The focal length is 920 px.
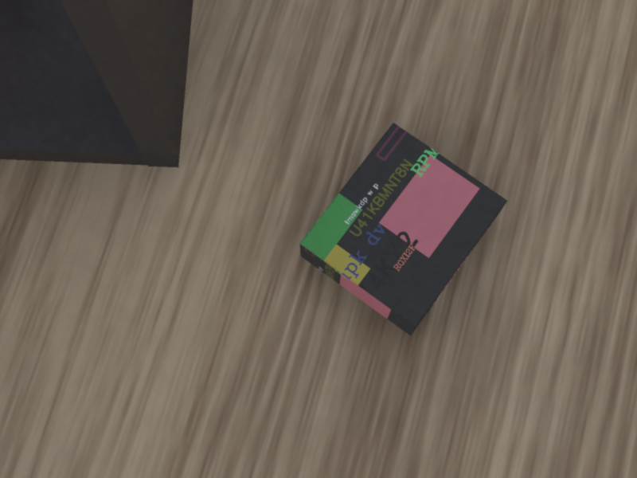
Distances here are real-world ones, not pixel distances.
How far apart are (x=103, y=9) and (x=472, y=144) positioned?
237 millimetres

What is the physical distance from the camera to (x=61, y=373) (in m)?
0.469

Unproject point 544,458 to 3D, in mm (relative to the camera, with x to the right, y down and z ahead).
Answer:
(113, 110, 459)

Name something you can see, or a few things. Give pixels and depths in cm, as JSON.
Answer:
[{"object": "box", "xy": [401, 228], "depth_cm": 46.1}]

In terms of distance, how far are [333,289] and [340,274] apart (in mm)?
24

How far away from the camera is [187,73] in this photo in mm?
513

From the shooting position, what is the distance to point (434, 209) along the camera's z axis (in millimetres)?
463

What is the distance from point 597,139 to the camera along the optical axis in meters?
0.503

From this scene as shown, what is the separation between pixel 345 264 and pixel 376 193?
0.041m

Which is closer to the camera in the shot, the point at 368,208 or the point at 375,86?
the point at 368,208

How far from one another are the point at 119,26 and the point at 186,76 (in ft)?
0.537

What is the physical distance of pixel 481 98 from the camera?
509 millimetres

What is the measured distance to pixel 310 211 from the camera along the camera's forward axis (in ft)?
1.614

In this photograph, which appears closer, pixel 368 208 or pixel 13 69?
pixel 368 208

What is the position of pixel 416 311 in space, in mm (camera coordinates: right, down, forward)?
(48, 35, 450)

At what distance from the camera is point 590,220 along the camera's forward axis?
49.1 centimetres

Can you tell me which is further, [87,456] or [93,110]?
[93,110]

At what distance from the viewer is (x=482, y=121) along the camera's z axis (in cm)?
50.6
